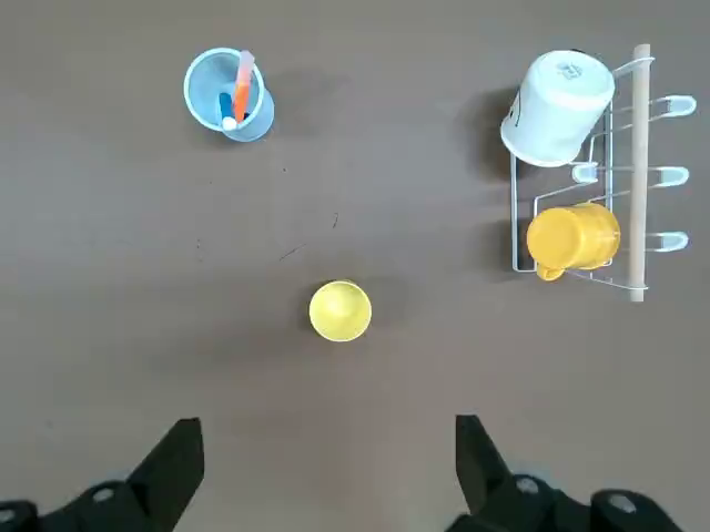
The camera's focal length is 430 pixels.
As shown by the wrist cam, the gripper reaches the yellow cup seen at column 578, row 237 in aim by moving up.
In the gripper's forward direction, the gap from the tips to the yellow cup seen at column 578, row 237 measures 29 centimeters.
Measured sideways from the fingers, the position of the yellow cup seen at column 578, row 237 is 23 centimeters right.
